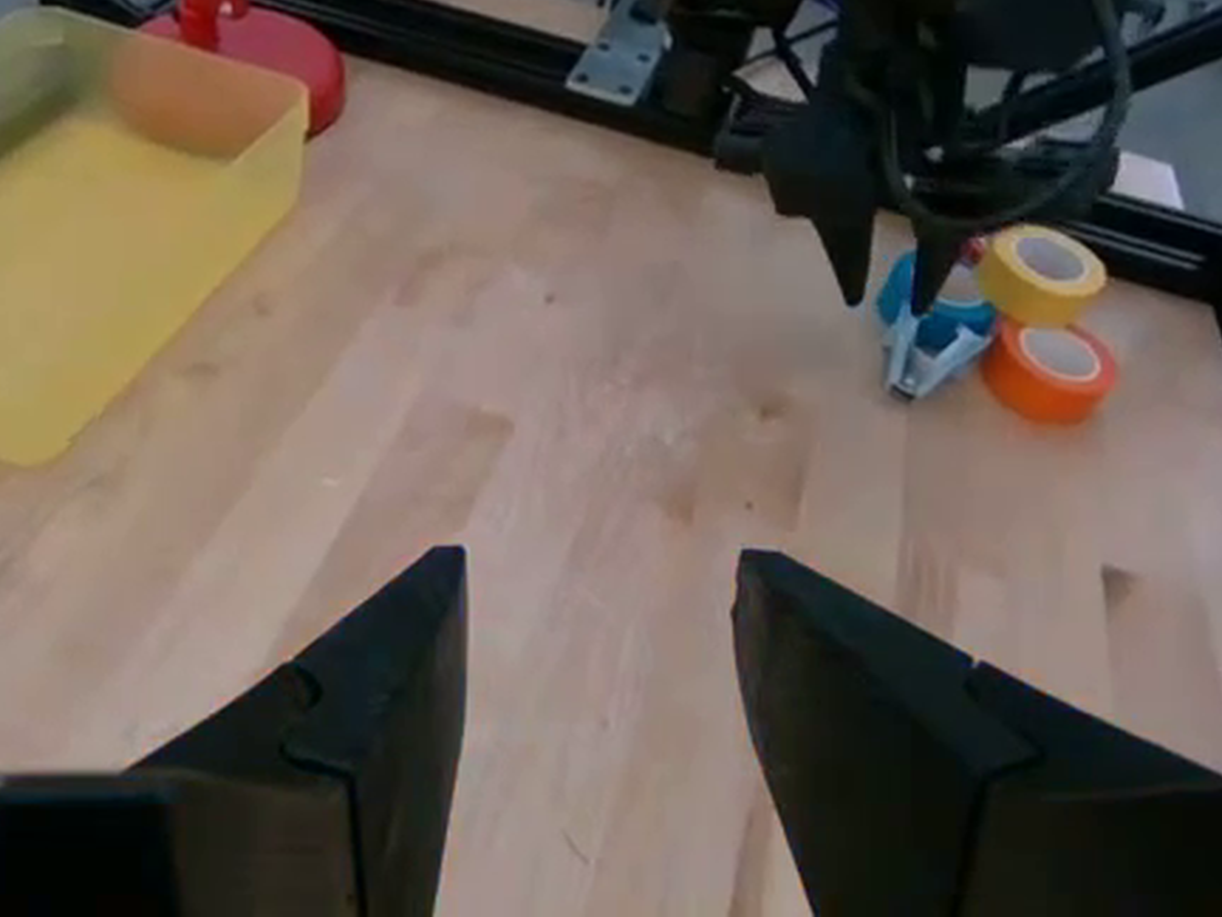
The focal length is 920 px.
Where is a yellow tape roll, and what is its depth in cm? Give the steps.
Pixel: (1042, 275)
Endpoints: (988, 252), (1086, 301)
Size in pixels = √((1086 − 988)² + (301 − 252)²) = 110 px
True size ≈ 5.6 cm
Depth = focal length × true size / size in pixels = 920 × 5.6 / 110 = 46.8 cm
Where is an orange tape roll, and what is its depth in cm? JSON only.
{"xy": [1048, 366], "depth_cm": 48.3}
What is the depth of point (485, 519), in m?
0.404
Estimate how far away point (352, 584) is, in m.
0.374
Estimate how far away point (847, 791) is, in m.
0.077
